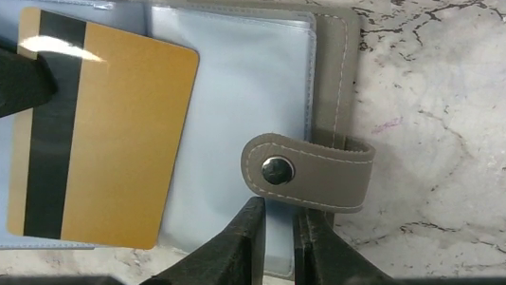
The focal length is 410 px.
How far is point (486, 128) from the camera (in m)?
0.13
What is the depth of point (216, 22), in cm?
13.4
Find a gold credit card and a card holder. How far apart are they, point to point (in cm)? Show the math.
Gold credit card: pixel (108, 139), depth ≈ 14.5 cm
Card holder: pixel (236, 67), depth ≈ 13.8 cm
Gap across the image ≈ 5.2 cm
Depth gap = 14.5 - 13.8 = 0.7 cm
Distance = √(gap across the image² + depth gap²) = √(5.2² + 0.7²) = 5.2 cm
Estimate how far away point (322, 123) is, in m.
0.14
